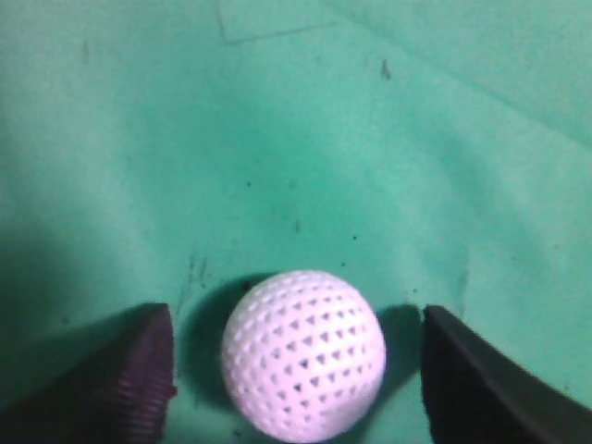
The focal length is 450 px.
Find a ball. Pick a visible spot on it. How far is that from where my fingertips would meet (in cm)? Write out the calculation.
Where the fingertips would meet: pixel (293, 300), depth: about 12.1 cm
Ball: pixel (302, 353), depth: about 10.3 cm
Ahead = object depth - fingertip depth = 10.3 - 12.1 = -1.8 cm
Right of the fingertips: about 0.2 cm
Down from the fingertips: about 0.8 cm
Distance = sqrt(ahead^2 + right^2 + down^2) = sqrt((-1.8)^2 + 0.2^2 + 0.8^2) = 2.0 cm
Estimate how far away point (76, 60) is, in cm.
12.3
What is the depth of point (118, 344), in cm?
9.0
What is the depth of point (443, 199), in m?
0.134
